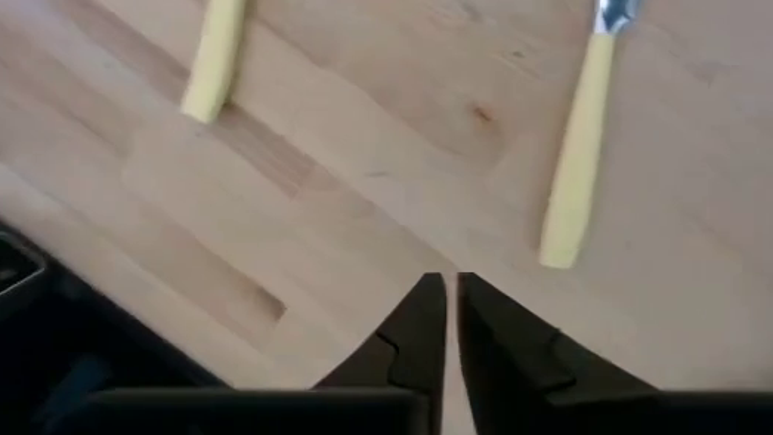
Operator: the cream handle at x=574, y=179, width
Roughly is fine. Reply in plain English.
Robot: The cream handle at x=574, y=179 has a width of 2 cm.
Operator: How much does the cream handle at x=574, y=179 measure along its longest side? Roughly is fine. Reply in plain English.
Robot: The longest measurement of the cream handle at x=574, y=179 is around 11 cm.
Operator: If I drew a straight line from the knife at x=581, y=133 to the cream handle at x=574, y=179, how long would it be? Roughly is fine. Reply in plain English.
Robot: A straight line from the knife at x=581, y=133 to the cream handle at x=574, y=179 would be 2 cm long.
